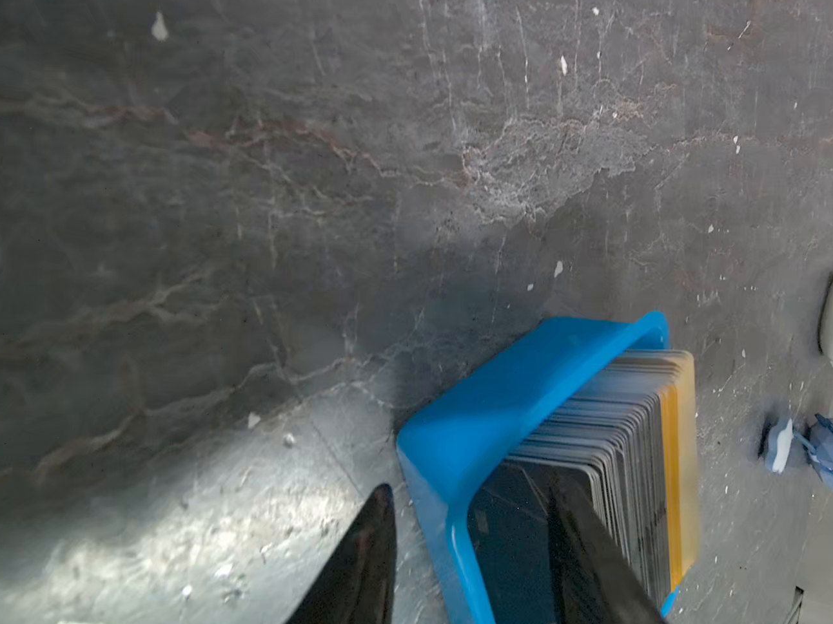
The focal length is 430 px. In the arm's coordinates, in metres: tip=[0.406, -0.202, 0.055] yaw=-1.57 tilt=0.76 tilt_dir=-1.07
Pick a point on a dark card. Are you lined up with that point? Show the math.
Dark card: at (514, 541)
Where the gripper would land if lowered straight down: (437, 485)
Error right in the image: about 0.022 m
Error up in the image: about -0.023 m
Image right, in the arm's axes = (cos(yaw), sin(yaw)) = (cos(-1.57), sin(-1.57)) = (0.001, -1.000)
Image up, in the arm's axes = (-sin(yaw), cos(yaw)) = (1.000, 0.001)
Move = error right * image right + error up * image up = 0.022 * (0.001, -1.000) + (-0.023) * (1.000, 0.001) = (-0.023, -0.022) m
Target = tip + move = (0.406, -0.202) + (-0.023, -0.022) = (0.383, -0.224) m
Length of the move = sqrt((-0.023)^2 + (-0.022)^2) = 0.032 m
Lined up (within 0.02 m)? 0.032 >= 0.02, so no
